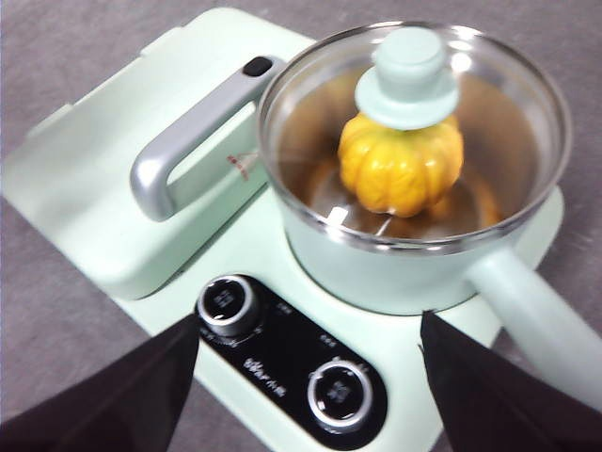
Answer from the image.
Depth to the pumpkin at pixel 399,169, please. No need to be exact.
26cm
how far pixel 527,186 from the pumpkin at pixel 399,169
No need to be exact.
7cm
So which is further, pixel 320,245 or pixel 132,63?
pixel 132,63
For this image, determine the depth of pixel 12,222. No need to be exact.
40cm
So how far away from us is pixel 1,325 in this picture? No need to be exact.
34cm
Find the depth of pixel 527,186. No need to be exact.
22cm
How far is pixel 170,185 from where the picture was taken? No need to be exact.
27cm
